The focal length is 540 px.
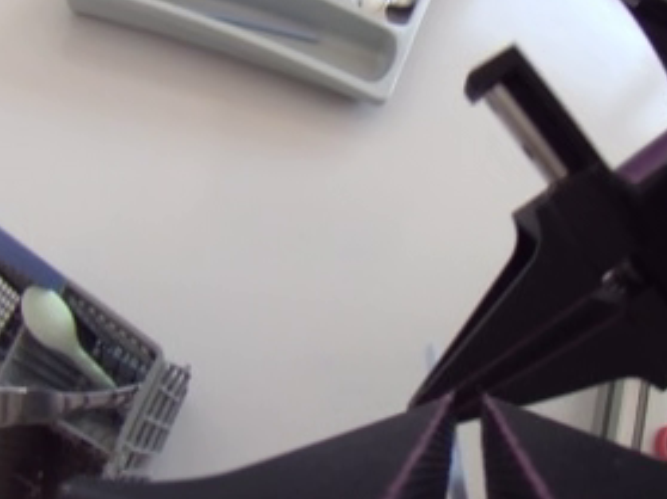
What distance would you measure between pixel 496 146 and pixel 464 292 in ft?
0.498

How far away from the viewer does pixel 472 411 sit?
0.541ft

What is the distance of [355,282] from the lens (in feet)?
1.332

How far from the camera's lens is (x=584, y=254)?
14.2cm

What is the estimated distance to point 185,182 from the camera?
0.416m

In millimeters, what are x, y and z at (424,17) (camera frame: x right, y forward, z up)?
(86, 534, 247)

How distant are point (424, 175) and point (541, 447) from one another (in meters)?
0.402

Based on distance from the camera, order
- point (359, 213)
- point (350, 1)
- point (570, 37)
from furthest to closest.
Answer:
point (570, 37) > point (350, 1) > point (359, 213)

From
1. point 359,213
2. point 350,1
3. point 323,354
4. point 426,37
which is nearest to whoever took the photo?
point 323,354

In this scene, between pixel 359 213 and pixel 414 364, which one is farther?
pixel 359 213

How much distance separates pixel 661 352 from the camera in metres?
0.142

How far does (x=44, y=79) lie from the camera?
1.417 feet

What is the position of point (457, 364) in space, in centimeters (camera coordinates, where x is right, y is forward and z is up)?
(3.7, 16.0, -3.5)

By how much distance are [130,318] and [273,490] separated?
348 mm

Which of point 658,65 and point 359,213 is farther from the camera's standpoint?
point 658,65

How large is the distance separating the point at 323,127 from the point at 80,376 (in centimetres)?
28.0

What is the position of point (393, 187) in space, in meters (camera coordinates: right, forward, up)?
(0.048, 0.444, 0.051)

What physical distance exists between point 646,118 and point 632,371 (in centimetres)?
51.7

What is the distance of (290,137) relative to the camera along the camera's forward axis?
447 mm

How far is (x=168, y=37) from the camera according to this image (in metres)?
0.462

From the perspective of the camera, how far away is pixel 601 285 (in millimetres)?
153

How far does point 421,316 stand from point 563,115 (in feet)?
0.889

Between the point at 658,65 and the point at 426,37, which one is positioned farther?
the point at 658,65
